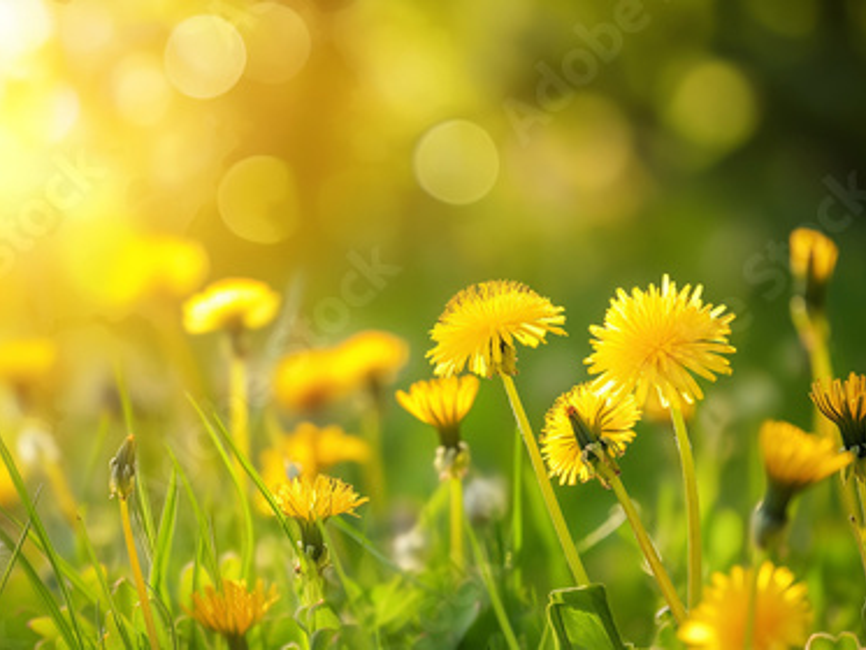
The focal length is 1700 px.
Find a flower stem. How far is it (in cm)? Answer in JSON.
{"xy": [546, 486], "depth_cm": 49.0}
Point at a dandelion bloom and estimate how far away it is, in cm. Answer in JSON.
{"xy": [660, 344], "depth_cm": 46.0}
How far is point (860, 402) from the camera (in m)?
0.479
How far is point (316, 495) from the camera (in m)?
0.501
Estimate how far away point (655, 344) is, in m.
0.461
